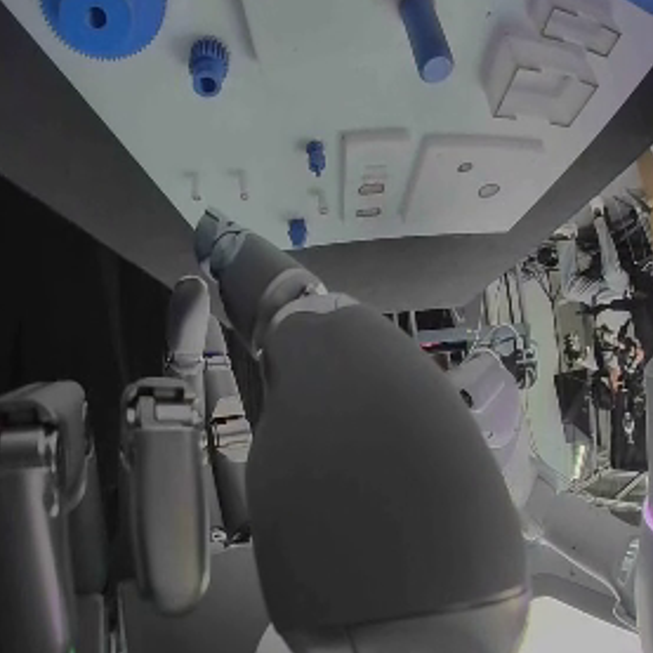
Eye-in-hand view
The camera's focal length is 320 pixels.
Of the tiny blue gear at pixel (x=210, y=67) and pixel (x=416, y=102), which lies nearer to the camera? Looks like the tiny blue gear at pixel (x=210, y=67).
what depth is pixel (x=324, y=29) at Around 132 millimetres.
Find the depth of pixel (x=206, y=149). Its depth is about 211 millimetres.
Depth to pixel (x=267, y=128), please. About 203 millimetres.
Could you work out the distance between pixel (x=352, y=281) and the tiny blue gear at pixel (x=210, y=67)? The distance is about 401 millimetres.
